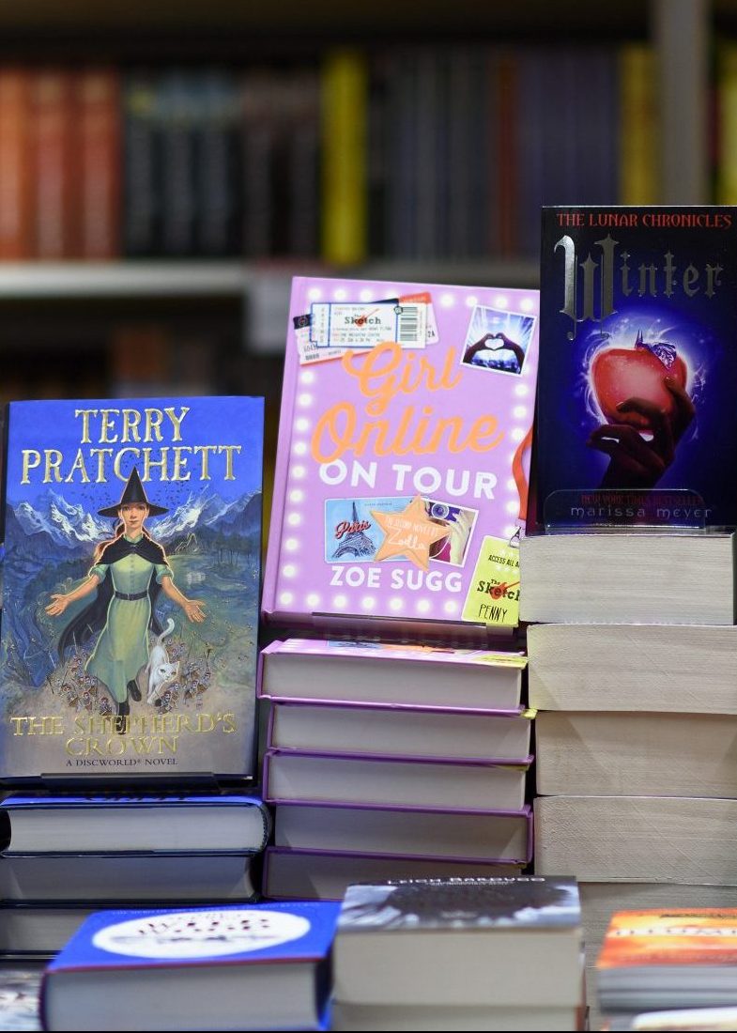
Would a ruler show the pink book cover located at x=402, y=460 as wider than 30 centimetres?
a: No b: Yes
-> a
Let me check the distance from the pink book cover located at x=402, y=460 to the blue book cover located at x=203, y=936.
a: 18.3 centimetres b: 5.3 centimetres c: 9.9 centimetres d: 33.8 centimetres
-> d
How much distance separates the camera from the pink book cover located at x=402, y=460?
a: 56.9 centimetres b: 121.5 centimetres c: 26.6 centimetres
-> b
